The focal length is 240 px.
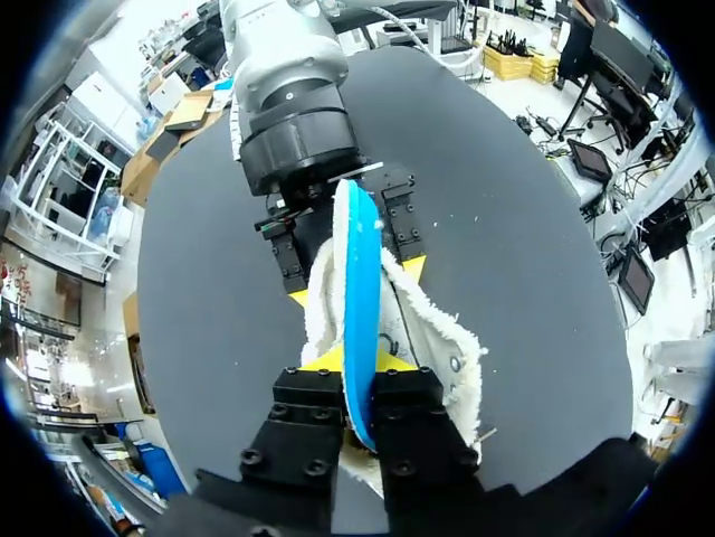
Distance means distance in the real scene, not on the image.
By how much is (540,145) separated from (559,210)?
138.6 centimetres

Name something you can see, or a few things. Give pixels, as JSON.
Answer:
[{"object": "blue foam insole", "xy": [361, 291]}]

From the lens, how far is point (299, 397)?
0.234 ft

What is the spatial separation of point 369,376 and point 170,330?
1.101 ft

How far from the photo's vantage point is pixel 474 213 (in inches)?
8.47

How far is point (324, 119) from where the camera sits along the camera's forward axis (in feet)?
0.315

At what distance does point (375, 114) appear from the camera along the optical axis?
0.278m

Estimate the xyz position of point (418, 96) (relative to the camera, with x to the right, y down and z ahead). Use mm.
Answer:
(86, -243, 277)

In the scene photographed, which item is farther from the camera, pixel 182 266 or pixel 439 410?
pixel 182 266

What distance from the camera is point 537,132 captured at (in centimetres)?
104.8

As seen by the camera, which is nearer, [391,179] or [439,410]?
[439,410]

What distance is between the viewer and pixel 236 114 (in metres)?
0.158

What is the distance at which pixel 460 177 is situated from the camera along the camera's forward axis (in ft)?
0.749

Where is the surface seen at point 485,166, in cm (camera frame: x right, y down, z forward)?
(14.4, -11.0, 22.7)

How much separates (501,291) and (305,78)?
0.238 metres

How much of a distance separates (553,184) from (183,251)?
0.515 meters

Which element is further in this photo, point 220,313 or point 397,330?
point 220,313

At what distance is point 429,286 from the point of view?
8.07 inches
